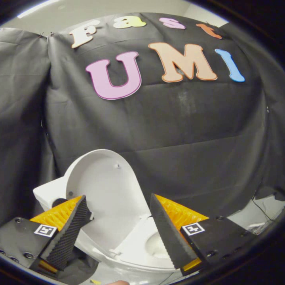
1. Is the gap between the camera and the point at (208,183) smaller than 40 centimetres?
no
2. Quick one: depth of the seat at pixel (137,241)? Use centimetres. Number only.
35.0
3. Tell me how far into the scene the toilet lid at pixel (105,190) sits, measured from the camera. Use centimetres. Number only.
38.6
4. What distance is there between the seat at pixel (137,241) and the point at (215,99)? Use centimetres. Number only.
85.9
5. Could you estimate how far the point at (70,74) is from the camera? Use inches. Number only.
23.8
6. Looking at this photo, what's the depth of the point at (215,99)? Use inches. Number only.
24.0
